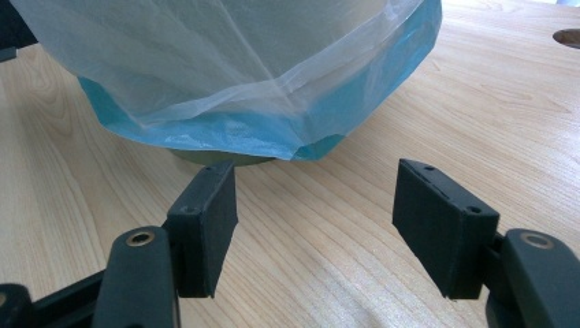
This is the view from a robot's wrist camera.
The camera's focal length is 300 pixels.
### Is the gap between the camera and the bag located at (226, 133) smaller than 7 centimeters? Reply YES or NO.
NO.

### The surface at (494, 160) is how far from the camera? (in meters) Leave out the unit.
0.188

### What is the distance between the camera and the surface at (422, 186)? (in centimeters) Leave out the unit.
8.6

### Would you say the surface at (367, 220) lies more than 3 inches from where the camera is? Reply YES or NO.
YES.

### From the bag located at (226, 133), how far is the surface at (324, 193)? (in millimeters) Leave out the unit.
70

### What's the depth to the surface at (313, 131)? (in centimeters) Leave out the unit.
14.9

